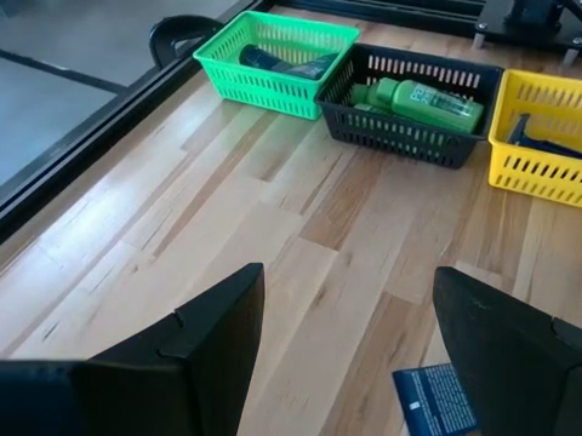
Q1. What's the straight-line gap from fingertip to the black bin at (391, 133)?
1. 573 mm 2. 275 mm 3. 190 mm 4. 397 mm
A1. 2

